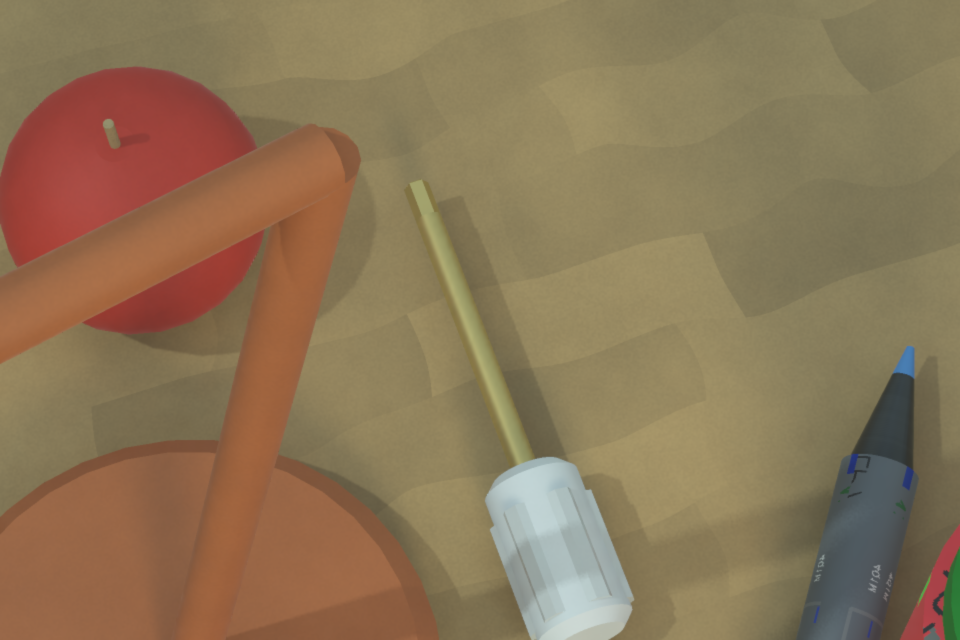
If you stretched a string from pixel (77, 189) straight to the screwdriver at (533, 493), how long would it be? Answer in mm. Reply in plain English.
From pixel (77, 189) to the screwdriver at (533, 493) it is 127 mm.
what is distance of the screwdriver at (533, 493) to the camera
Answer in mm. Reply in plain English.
The distance from the camera to the screwdriver at (533, 493) is 591 mm.
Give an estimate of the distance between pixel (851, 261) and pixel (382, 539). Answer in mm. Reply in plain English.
A straight line from pixel (851, 261) to pixel (382, 539) would be 141 mm long.
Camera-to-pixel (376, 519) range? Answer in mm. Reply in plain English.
From the viewpoint of this photo, pixel (376, 519) is 601 mm away.
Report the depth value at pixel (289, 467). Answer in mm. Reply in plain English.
The photo places pixel (289, 467) at a depth of 604 mm.
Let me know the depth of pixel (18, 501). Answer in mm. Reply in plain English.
The photo places pixel (18, 501) at a depth of 619 mm.
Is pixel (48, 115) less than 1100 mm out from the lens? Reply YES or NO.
YES
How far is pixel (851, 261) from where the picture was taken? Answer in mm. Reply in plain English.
From the viewpoint of this photo, pixel (851, 261) is 639 mm away.
